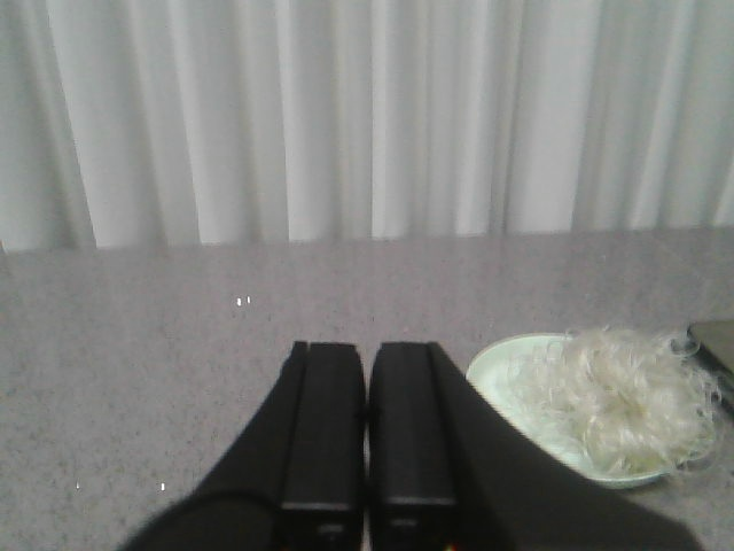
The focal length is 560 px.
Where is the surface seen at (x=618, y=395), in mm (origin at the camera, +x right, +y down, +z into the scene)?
(192, 111, 433)

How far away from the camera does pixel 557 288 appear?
694 millimetres

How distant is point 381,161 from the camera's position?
31.62 inches

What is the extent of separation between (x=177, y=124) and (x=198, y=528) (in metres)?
0.78

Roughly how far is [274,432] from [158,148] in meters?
0.78

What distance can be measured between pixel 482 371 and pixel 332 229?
401mm

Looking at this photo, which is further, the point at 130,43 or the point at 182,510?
the point at 130,43

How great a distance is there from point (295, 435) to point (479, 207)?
789 millimetres

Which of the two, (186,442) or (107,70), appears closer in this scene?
(186,442)

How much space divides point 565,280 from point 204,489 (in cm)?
69.6

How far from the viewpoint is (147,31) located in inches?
28.45

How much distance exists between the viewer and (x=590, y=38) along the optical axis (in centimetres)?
74.5

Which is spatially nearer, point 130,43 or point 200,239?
point 130,43

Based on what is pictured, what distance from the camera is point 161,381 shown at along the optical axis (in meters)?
0.55

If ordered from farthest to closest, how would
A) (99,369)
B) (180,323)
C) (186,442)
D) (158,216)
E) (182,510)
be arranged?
(158,216), (180,323), (99,369), (186,442), (182,510)

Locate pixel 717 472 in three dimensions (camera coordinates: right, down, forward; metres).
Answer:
(0.263, 0.167, 0.426)

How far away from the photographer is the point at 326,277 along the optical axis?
0.74m

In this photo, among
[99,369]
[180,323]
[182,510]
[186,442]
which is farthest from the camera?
[180,323]

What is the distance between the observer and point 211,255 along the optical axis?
81.1 cm

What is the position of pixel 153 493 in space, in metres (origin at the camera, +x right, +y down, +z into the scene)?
(-0.162, 0.183, 0.429)

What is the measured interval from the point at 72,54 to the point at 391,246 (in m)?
0.49

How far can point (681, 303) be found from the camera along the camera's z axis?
65.5cm

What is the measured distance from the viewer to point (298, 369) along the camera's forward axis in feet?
0.34
